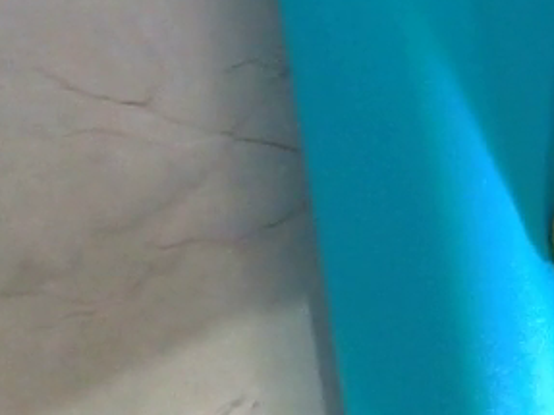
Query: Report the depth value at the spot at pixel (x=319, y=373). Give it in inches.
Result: Roughly 5.4 in
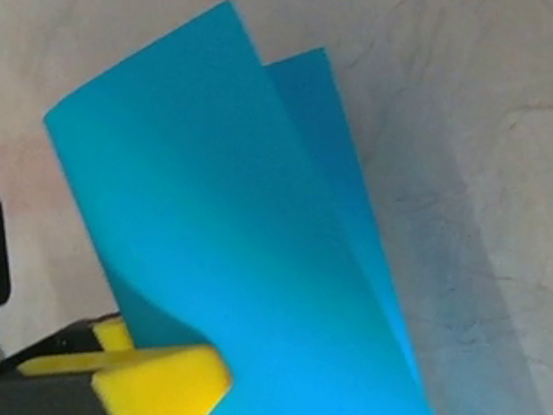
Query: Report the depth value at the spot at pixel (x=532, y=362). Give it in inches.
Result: Roughly 8.3 in
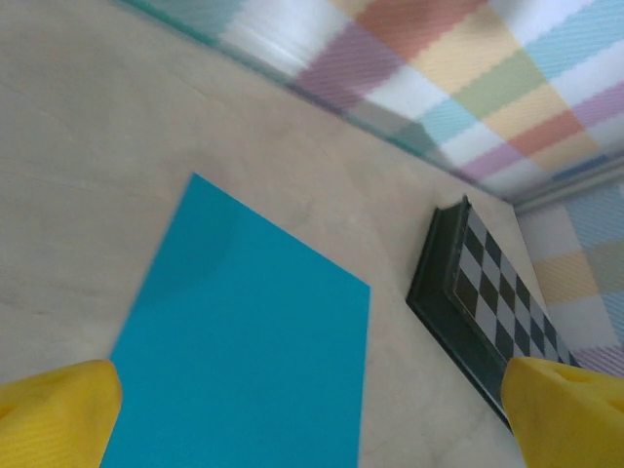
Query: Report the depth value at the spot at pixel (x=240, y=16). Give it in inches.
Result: Roughly 12.6 in
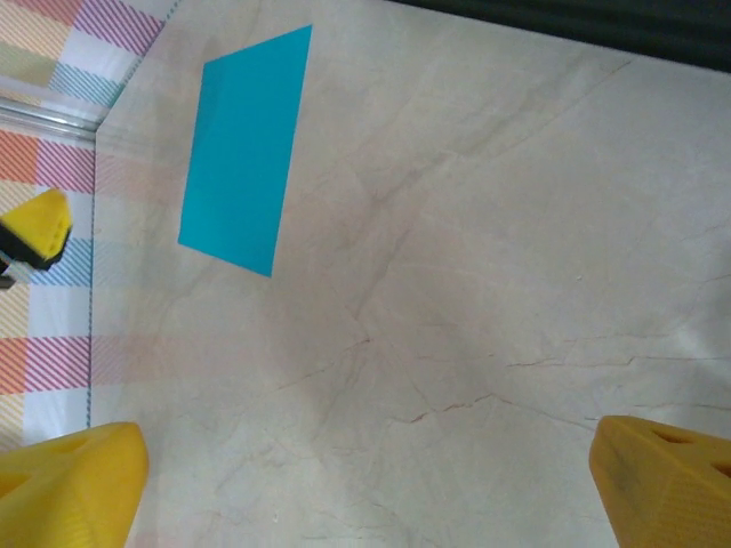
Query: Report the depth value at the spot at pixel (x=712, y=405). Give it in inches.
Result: Roughly 5.8 in
